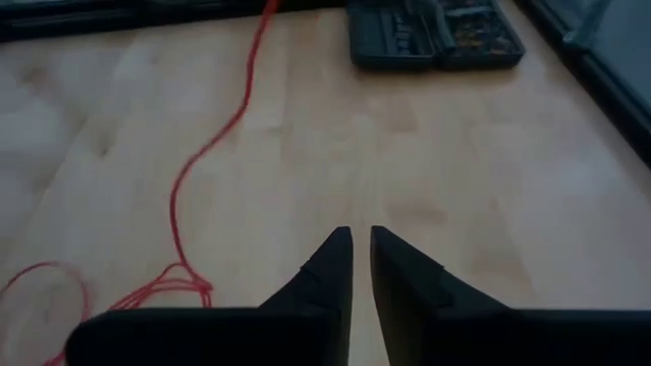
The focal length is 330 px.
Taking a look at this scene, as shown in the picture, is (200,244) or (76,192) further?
(76,192)

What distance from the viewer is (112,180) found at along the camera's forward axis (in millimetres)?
300

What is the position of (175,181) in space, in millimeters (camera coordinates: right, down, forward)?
(-133, -1, 293)

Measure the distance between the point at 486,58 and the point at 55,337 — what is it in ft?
1.43

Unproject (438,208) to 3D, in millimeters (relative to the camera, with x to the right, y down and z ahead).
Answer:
(88, 20, 256)

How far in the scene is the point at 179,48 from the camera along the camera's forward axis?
424 mm

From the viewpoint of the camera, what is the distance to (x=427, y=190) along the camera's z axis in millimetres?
267

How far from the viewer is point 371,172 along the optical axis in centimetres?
28.2

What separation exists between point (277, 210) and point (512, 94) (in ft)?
0.84

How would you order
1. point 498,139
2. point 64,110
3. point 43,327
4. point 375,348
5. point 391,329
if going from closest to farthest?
point 391,329, point 375,348, point 43,327, point 498,139, point 64,110

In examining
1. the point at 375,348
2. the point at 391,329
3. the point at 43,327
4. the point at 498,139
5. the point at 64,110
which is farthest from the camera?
the point at 64,110

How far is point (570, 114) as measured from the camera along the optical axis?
0.996 feet

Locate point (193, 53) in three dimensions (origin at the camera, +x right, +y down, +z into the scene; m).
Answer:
(-0.166, -0.163, 0.415)

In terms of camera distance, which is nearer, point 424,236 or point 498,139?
point 424,236

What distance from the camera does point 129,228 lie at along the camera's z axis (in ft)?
0.88

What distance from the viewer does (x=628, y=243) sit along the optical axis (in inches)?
8.94

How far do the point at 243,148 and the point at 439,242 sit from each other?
0.19m

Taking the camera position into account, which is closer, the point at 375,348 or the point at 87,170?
the point at 375,348

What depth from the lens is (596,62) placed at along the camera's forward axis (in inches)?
12.36

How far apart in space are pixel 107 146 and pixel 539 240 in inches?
15.35

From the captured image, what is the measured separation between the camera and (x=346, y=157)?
0.964 feet

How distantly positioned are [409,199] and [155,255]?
0.20m

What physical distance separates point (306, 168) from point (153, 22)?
352mm
